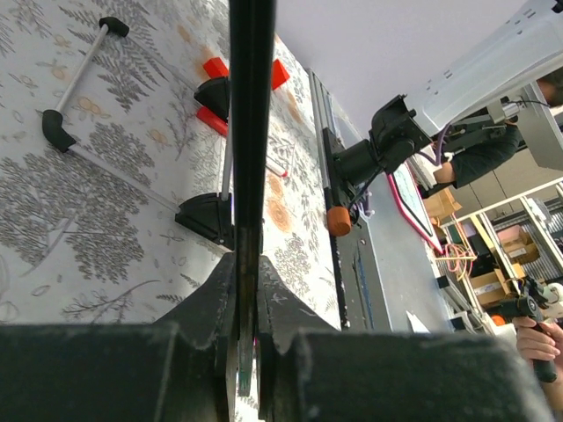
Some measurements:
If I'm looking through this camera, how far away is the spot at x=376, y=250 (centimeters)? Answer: 64.4 cm
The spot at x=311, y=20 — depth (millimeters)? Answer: 773 mm
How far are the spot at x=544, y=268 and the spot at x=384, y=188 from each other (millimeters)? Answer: 3627 mm
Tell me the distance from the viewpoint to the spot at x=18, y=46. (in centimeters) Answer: 21.9 cm
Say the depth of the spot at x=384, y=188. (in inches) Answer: 36.4 in
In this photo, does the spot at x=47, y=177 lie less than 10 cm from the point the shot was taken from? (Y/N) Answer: N
